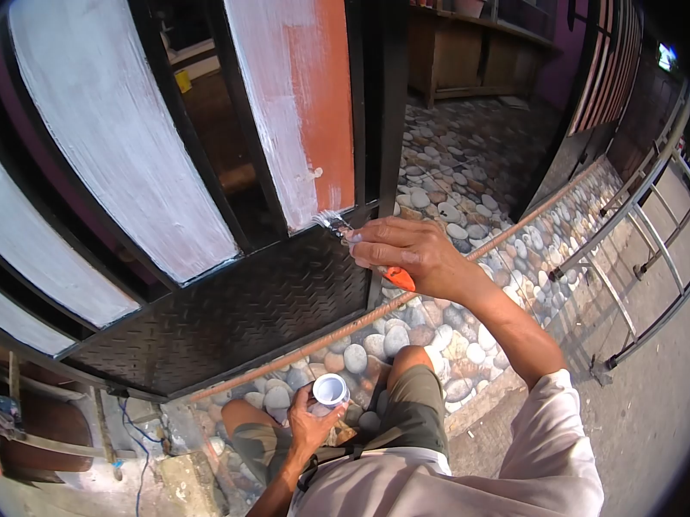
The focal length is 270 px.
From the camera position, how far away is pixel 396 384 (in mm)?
602

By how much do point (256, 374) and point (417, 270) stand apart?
2.109 ft

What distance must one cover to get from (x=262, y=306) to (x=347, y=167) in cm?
28.8

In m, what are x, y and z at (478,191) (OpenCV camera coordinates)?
(0.600, -0.299, 1.056)

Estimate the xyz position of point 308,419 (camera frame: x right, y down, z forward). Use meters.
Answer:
(-0.057, 0.270, 0.383)

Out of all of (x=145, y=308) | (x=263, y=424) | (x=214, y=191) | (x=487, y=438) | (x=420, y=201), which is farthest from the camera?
(x=420, y=201)

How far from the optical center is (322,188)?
31.4cm

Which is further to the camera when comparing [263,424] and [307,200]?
[263,424]

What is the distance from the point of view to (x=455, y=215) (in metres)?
0.980

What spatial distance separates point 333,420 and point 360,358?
351 millimetres

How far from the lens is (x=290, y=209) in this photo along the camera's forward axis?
1.031 ft

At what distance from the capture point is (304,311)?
56.2 centimetres

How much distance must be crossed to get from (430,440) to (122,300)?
626 millimetres

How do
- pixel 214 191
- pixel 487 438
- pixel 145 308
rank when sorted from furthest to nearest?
pixel 487 438, pixel 145 308, pixel 214 191

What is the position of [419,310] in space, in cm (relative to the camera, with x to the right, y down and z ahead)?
(23.6, 16.2, 80.2)

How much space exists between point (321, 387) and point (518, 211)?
1.031 m

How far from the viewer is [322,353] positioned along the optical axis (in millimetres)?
737

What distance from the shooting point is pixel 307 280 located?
464 mm

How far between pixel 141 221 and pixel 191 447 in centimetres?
83.7

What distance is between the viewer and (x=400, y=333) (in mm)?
770

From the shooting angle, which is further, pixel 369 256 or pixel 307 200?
pixel 307 200

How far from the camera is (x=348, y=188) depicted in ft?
1.100
